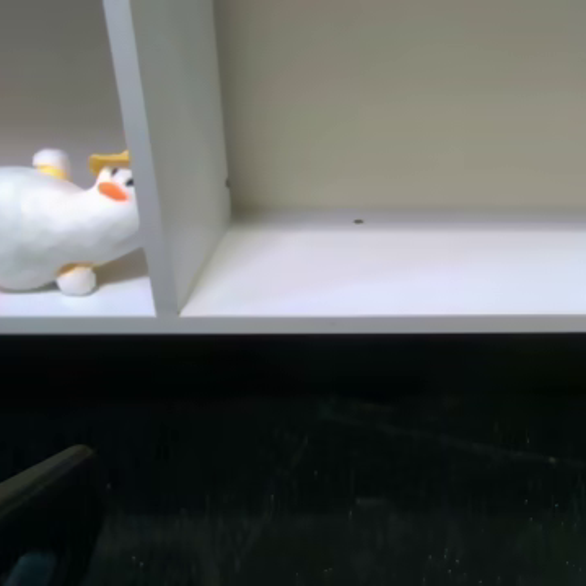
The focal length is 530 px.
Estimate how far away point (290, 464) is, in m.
0.330
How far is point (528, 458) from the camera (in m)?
0.336
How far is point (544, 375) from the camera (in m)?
0.415
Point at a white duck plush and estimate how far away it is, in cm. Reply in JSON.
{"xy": [46, 228], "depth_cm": 31.4}
